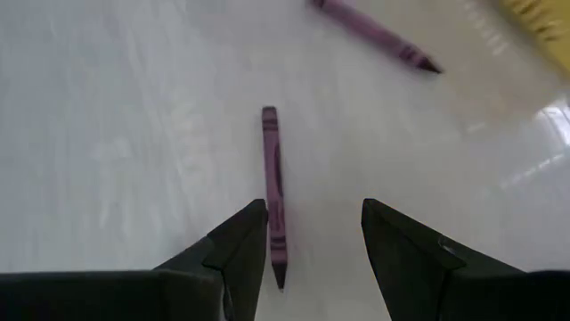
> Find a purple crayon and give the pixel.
(271, 178)
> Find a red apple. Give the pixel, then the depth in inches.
This image doesn't seem to have a red apple in it.
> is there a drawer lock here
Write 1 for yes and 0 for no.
0
